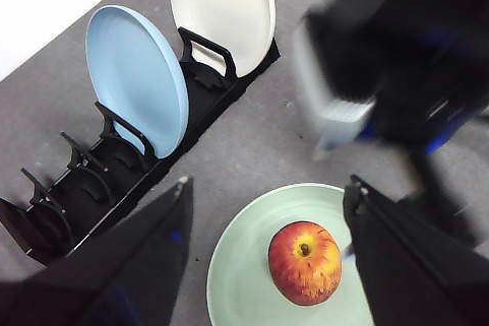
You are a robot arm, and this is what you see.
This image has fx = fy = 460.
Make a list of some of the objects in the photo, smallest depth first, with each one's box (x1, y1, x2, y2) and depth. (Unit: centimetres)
1. red apple: [268, 221, 342, 306], 42.3 cm
2. light blue plate: [85, 5, 189, 157], 61.2 cm

